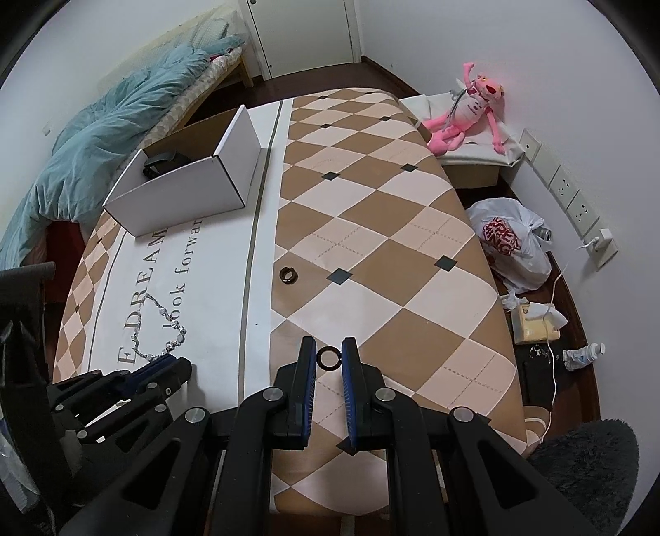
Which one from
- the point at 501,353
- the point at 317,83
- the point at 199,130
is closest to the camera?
the point at 501,353

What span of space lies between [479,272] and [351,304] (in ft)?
0.345

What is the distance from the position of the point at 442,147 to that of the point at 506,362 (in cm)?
58.8

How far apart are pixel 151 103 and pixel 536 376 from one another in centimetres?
132.6

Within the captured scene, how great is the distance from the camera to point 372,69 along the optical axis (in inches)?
62.19

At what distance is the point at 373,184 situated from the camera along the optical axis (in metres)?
0.237

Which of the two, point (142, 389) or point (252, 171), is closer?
point (142, 389)

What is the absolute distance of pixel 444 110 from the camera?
71.8cm

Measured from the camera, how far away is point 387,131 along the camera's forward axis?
0.282 metres

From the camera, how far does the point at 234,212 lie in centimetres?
25.0

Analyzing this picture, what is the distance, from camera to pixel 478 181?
2.193 feet

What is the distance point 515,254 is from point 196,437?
0.666 meters

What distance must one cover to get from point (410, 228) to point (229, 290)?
16.1cm

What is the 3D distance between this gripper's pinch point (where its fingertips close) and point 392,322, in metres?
0.061

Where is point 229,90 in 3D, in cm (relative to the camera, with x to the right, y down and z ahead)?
(-96.4, -186.3, 182.9)

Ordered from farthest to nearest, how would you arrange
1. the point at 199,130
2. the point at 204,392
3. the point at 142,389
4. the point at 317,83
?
1. the point at 317,83
2. the point at 199,130
3. the point at 204,392
4. the point at 142,389

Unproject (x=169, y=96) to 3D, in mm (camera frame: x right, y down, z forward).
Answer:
(-556, -649, 585)

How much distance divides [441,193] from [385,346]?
157 millimetres

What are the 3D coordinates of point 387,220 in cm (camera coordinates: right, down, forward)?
(5.2, -5.2, 21.2)

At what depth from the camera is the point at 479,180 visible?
2.178 ft

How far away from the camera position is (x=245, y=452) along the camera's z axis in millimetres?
51

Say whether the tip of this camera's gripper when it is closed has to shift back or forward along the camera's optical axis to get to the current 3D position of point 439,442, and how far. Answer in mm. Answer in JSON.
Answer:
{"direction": "back", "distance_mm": 68}

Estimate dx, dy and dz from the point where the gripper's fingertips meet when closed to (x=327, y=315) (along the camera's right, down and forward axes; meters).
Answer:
(-0.001, -0.012, 0.052)

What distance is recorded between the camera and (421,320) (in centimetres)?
16.7

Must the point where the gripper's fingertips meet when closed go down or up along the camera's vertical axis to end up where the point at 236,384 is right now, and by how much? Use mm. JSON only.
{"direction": "down", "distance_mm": 39}

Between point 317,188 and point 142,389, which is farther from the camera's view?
point 317,188

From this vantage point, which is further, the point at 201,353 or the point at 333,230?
the point at 333,230
